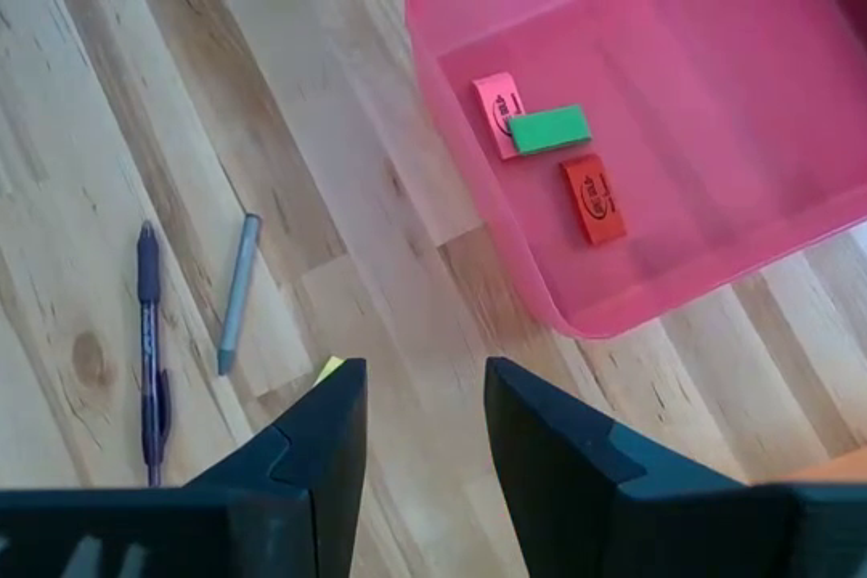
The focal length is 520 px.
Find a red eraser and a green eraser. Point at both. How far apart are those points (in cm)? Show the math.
Red eraser: at (602, 222), depth: about 28.1 cm
Green eraser: at (553, 129), depth: about 28.4 cm
Gap across the image: about 5.7 cm
Depth gap = 28.4 - 28.1 = 0.3 cm
Total distance = sqrt(gap across the image^2 + depth gap^2) = sqrt(5.7^2 + 0.3^2) = 5.7 cm
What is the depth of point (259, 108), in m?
0.30
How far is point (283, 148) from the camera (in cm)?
30.0
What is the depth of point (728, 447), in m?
0.27
